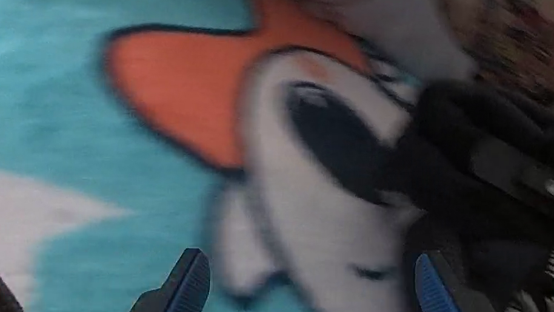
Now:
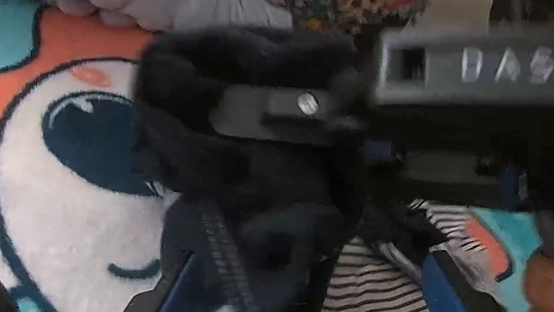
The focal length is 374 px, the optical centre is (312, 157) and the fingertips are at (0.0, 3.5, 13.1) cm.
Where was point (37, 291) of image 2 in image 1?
[295, 277]
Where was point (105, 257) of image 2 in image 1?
[350, 256]
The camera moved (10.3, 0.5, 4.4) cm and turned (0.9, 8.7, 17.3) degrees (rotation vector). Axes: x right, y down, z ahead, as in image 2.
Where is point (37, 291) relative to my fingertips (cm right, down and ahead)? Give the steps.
Match in image 1: (295, 277)
Lens distortion: too large to triangulate
Depth by eye ≈ 12.0 cm
Right of the camera ≈ -11.8 cm
Down from the camera ≈ 5.8 cm
From the fingertips = (right, down, depth) − fingertips = (-11.8, 5.8, 12.0) − (0.0, 3.5, 13.1) = (-11.8, 2.3, -1.1) cm
Is that point where the fingertips would close? no
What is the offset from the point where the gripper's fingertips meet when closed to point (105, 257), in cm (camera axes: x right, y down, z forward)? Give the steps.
Match in image 1: (350, 256)
Lens distortion: too large to triangulate
Depth by eye ≈ 15.0 cm
Right of the camera ≈ -9.7 cm
Down from the camera ≈ 4.7 cm
From the fingertips = (right, down, depth) − fingertips = (-9.7, 4.7, 15.0) − (0.0, 3.5, 13.1) = (-9.7, 1.2, 1.9) cm
Is that point where the fingertips would close? no
